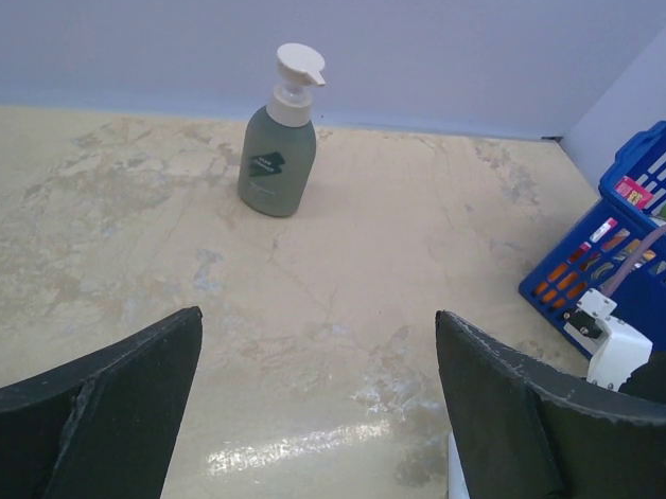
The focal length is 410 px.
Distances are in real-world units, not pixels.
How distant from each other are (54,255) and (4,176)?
0.125 metres

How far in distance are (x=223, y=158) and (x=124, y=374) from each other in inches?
20.34

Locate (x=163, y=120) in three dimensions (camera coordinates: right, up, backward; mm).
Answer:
(-239, 183, -587)

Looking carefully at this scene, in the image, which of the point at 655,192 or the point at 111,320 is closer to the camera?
the point at 111,320

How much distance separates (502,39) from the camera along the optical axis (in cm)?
67.0

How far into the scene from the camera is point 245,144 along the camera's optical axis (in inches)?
19.00

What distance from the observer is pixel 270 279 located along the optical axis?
1.592 ft

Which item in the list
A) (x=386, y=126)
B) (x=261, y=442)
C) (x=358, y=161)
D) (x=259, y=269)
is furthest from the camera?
(x=386, y=126)

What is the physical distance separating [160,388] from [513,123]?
35.15 inches

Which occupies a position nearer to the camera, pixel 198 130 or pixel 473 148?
pixel 198 130

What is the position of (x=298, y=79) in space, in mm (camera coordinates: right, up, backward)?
(-33, 162, -395)

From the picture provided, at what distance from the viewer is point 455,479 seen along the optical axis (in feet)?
1.317

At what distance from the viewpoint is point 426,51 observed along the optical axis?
0.652 meters

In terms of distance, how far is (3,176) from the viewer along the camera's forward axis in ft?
1.523

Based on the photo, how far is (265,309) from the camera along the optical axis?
46.1 centimetres

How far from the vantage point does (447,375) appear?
0.132 meters

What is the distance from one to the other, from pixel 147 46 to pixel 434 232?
1.524 feet

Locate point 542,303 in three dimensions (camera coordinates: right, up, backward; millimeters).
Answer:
(290, -75, -564)

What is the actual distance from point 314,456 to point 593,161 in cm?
84.4

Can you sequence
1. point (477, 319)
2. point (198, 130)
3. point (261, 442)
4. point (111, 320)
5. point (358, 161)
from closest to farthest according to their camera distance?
point (261, 442)
point (111, 320)
point (477, 319)
point (198, 130)
point (358, 161)

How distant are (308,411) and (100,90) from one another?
507 mm

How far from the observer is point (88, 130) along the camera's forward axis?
537 millimetres
